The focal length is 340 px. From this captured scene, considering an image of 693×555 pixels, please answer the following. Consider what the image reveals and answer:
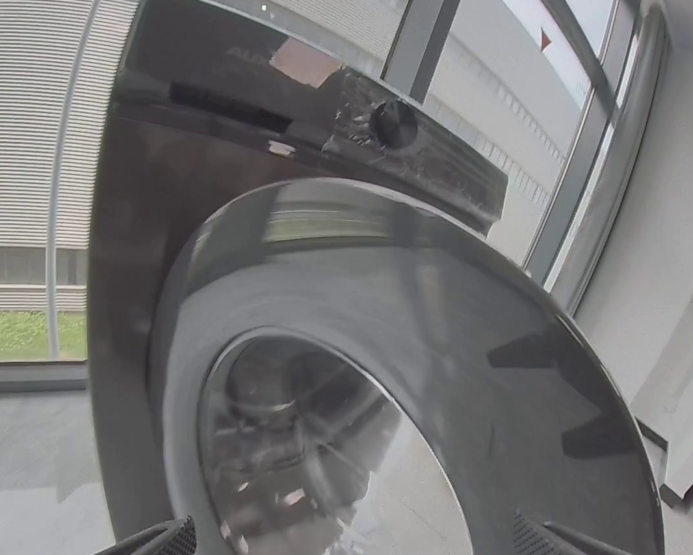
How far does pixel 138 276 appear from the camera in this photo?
0.304m

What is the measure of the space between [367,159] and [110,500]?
1.850 feet

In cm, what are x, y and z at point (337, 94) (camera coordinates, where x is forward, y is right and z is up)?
(35.0, -1.0, 19.7)

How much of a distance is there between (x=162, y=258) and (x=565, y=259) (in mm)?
2380

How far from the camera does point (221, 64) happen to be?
27.7 cm

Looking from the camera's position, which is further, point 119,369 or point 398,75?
point 398,75

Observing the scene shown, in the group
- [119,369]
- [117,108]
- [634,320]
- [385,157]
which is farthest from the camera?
[634,320]

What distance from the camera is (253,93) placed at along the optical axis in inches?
11.75

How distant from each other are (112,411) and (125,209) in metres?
0.229

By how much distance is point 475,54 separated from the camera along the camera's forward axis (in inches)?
47.65

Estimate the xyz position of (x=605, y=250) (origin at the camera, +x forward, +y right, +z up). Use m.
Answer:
(2.030, 1.783, 0.268)

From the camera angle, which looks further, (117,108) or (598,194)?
(598,194)

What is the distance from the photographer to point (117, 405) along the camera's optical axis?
1.057 ft

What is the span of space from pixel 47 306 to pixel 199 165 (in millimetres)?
840

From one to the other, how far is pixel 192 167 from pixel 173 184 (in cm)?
2.3

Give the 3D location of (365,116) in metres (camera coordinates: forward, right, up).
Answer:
(0.375, 0.020, 0.183)

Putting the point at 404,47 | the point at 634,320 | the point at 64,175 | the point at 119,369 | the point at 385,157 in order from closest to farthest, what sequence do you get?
the point at 119,369 → the point at 385,157 → the point at 64,175 → the point at 404,47 → the point at 634,320

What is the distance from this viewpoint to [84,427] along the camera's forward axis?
67.6 centimetres

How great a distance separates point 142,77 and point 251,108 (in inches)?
3.96

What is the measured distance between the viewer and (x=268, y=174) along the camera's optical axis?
13.56 inches

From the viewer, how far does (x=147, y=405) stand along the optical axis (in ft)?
1.112

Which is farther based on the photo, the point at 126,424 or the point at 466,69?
the point at 466,69

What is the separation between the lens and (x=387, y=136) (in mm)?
397
